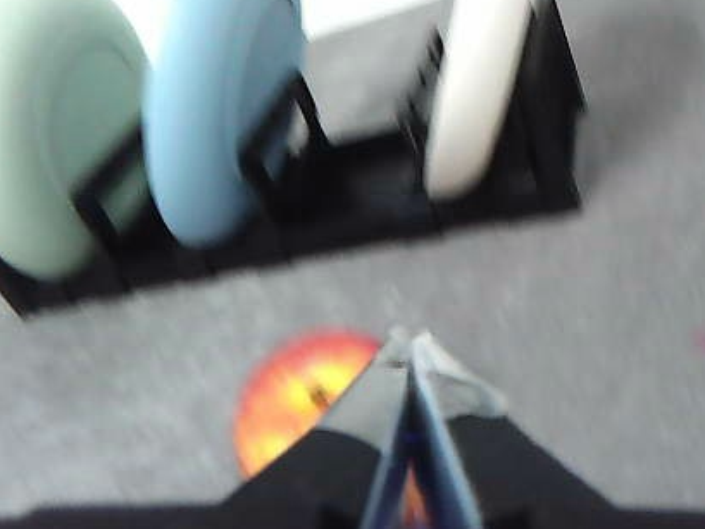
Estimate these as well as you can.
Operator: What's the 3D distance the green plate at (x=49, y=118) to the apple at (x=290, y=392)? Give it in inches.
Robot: ~10.7 in
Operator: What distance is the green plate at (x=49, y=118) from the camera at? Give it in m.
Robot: ~0.465 m
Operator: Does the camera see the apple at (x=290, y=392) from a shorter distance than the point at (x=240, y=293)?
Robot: yes
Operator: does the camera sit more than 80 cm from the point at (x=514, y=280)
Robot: no
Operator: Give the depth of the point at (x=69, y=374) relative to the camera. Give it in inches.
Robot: ~18.9 in
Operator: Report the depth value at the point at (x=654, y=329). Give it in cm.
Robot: ~31.5 cm
